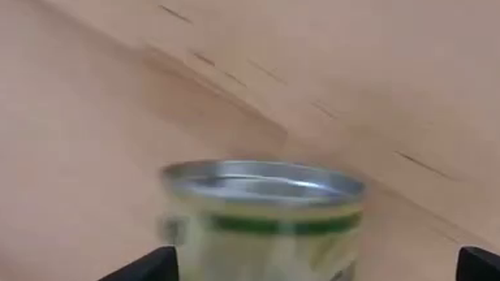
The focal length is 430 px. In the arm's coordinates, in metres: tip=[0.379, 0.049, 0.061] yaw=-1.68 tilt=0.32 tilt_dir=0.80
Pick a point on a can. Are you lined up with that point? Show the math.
Can: pixel (263, 220)
Going straight down, the gripper lands at: (349, 216)
Offset right in the picture ≈ -0.026 m
Offset up in the picture ≈ 0.003 m
Picture right, in the arm's axes = (cos(yaw), sin(yaw)) = (cos(-1.68), sin(-1.68)) = (-0.109, -0.994)
Picture up, in the arm's axes = (-sin(yaw), cos(yaw)) = (0.994, -0.109)
Move = offset right × picture right + offset up × picture up = -0.026 × (-0.109, -0.994) + 0.003 × (0.994, -0.109) = (0.006, 0.026) m
Target = tip + move = (0.379, 0.049) + (0.006, 0.026) = (0.385, 0.075) m
Distance to move = √(0.006² + 0.026²) = 0.027 m
Lined up (within 0.02 m)? 0.027 ≥ 0.02, so no
